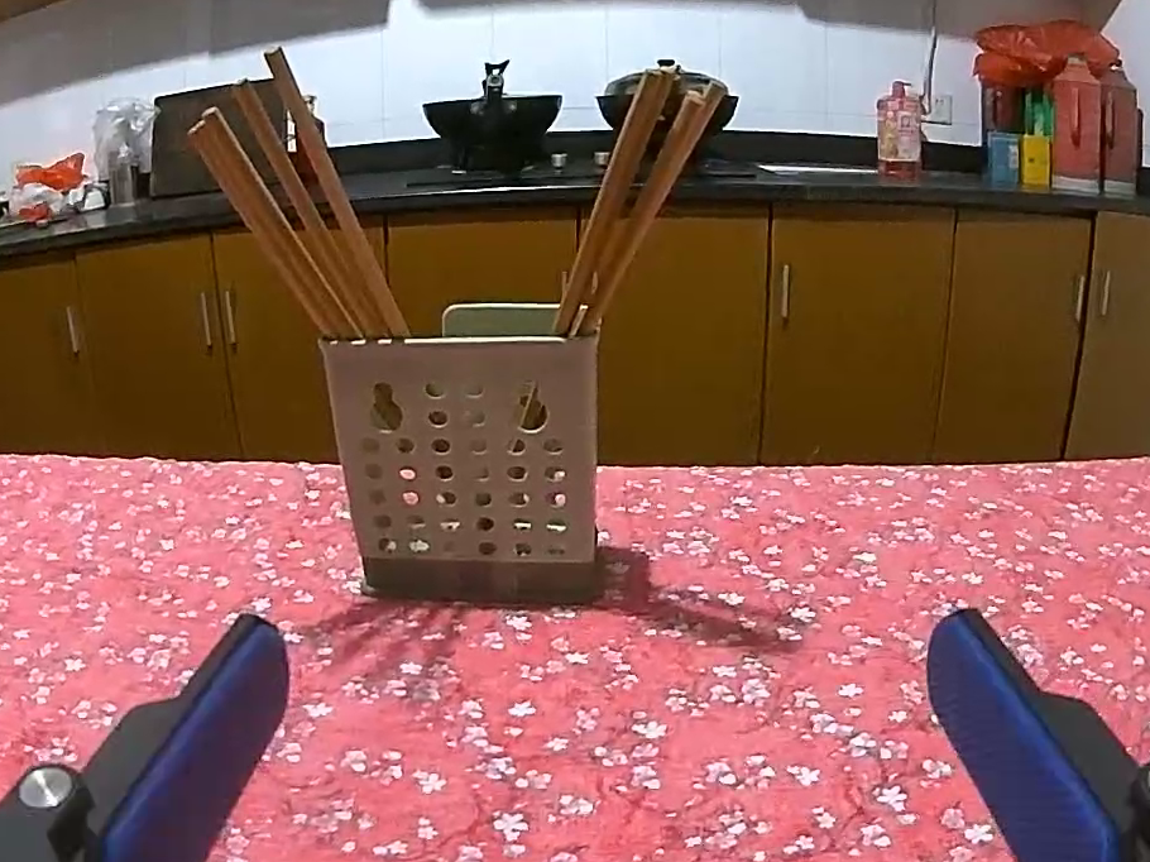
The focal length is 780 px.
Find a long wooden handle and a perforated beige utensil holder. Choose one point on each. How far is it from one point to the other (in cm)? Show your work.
Long wooden handle: at (700, 105), depth ≈ 28.8 cm
Perforated beige utensil holder: at (469, 441), depth ≈ 36.8 cm
Difference in the image plane ≈ 17.0 cm
Depth difference = 36.8 − 28.8 = 8.0 cm
Straight-line distance = √(difference in the image plane² + depth difference²) = √(17.0² + 8.0²) = 18.8 cm
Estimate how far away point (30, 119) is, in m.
1.804
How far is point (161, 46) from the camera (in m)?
1.790
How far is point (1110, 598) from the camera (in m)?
0.375
